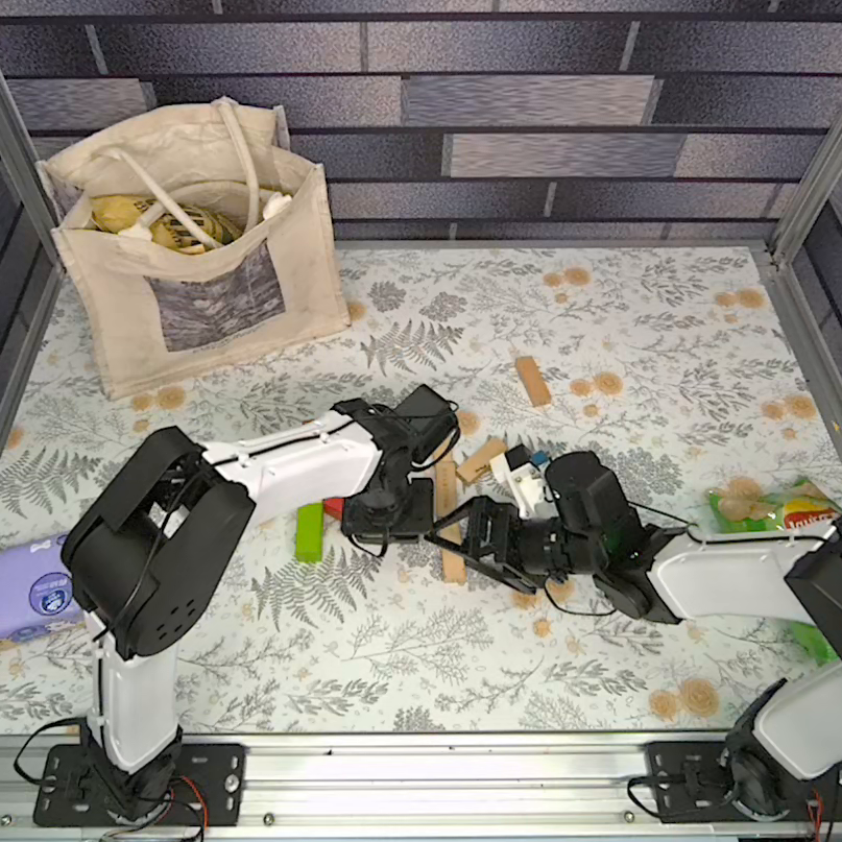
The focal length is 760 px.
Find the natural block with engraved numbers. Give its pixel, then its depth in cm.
(448, 481), 96.1 cm
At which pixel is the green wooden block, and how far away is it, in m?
(310, 519), 0.914 m
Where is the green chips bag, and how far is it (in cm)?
(739, 505), 88.0 cm
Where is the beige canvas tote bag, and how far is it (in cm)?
(192, 237), 91.2 cm
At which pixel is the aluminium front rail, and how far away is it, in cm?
(391, 783), 77.3 cm
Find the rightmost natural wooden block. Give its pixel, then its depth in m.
(532, 378), 1.072 m
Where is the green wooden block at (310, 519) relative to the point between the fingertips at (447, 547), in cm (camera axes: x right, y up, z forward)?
-16.2, 2.1, 4.4
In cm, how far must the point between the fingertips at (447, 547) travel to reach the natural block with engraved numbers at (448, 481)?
10.7
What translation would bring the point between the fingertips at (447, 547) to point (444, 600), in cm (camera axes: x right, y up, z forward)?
-0.2, -6.3, 0.6
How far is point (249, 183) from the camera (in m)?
0.974
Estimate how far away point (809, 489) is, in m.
0.910
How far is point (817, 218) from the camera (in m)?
1.197
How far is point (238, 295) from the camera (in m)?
0.949
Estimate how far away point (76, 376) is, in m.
1.075
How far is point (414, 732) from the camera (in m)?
0.789
